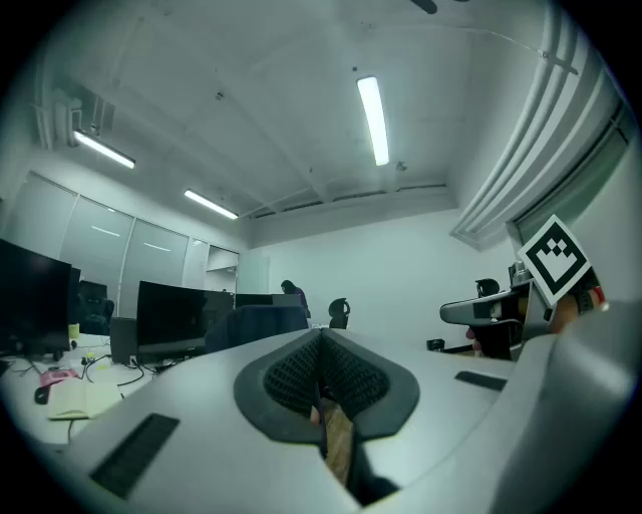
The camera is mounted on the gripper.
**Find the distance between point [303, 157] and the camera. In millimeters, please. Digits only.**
2675

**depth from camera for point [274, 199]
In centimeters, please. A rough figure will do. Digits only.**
407

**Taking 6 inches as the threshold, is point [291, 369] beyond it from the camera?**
no

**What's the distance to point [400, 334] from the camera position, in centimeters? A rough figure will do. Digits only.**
263

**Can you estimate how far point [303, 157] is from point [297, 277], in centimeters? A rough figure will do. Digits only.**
270

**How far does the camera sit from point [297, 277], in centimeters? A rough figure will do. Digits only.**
373

